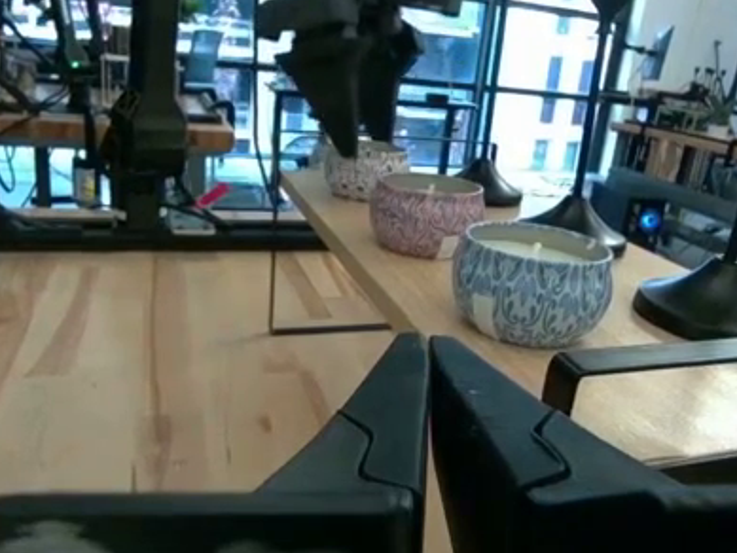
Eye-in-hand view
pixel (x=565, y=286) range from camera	21.8 centimeters
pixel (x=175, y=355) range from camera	49.9 centimeters
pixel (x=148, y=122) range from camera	66.5 centimeters
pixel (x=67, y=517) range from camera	3.5 centimeters
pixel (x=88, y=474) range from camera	35.8 centimeters
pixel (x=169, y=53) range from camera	65.2 centimeters
